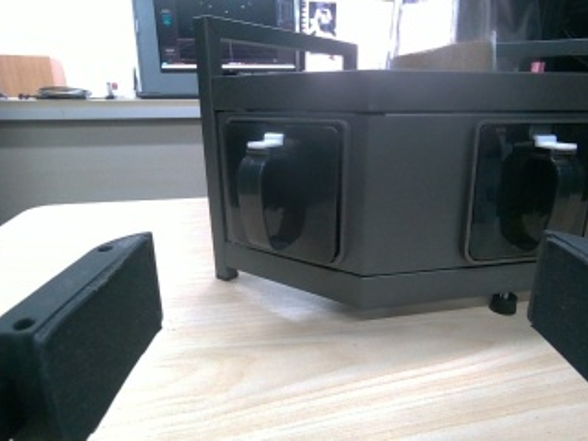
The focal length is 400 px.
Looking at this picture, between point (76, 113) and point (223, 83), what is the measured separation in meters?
1.349

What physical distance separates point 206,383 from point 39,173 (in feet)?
5.030

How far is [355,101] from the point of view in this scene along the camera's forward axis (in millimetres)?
230

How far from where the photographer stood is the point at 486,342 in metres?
0.242

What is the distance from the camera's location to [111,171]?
59.59 inches

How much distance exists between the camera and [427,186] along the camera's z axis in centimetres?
24.5

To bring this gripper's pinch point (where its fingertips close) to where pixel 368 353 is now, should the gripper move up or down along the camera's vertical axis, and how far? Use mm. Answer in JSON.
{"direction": "down", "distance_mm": 71}

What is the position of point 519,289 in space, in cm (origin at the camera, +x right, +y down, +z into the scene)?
(15.9, 4.9, 27.7)

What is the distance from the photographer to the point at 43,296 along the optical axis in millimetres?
68

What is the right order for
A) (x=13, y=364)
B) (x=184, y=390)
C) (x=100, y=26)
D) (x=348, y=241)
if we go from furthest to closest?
(x=100, y=26)
(x=348, y=241)
(x=184, y=390)
(x=13, y=364)

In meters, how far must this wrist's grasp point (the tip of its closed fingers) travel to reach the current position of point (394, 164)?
0.139

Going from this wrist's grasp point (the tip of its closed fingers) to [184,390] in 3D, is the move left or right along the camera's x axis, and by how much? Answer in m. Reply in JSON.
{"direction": "left", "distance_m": 0.068}

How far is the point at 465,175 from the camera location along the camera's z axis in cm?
24.8

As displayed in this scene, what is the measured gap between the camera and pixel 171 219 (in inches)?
20.70

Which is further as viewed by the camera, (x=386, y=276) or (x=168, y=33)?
(x=168, y=33)

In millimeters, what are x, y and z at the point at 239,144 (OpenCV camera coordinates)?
(-39, -55, 292)

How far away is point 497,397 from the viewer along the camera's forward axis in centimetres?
19.5

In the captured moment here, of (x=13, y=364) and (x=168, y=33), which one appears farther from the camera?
(x=168, y=33)

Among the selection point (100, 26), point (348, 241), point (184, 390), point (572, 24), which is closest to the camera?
point (184, 390)

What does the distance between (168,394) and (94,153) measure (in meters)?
1.479

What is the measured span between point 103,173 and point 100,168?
0.077 ft

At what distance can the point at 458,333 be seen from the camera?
0.253 meters

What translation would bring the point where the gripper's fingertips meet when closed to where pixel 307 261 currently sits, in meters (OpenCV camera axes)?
(-0.003, 0.021, 0.170)

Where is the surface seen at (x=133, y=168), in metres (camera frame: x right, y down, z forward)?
(-0.609, -0.198, 1.529)

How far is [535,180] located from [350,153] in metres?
0.116

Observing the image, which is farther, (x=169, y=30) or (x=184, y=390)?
(x=169, y=30)

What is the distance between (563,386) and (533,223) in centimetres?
9.6
